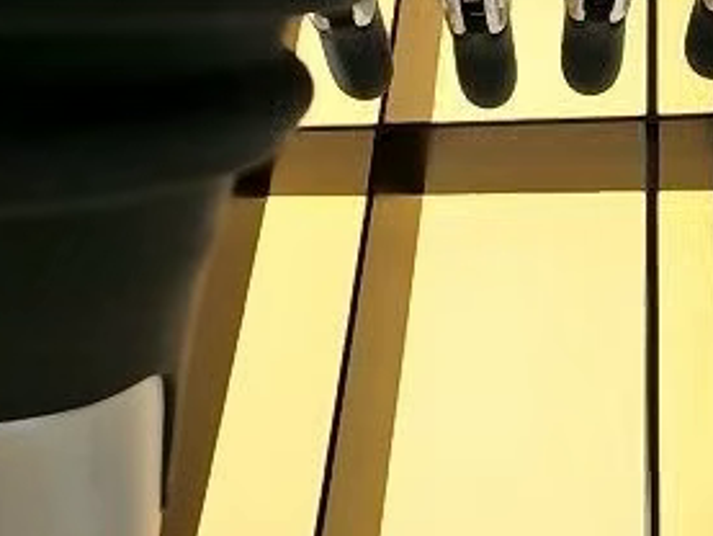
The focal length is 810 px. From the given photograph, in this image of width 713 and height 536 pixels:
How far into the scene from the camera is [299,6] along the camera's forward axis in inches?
2.23

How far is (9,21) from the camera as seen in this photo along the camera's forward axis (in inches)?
1.81

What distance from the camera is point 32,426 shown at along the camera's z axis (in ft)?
0.185

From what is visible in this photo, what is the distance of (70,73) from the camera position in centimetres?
4.9

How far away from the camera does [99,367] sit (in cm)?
5.6

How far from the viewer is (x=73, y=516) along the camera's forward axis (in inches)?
2.45

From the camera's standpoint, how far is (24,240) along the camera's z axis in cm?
5.0
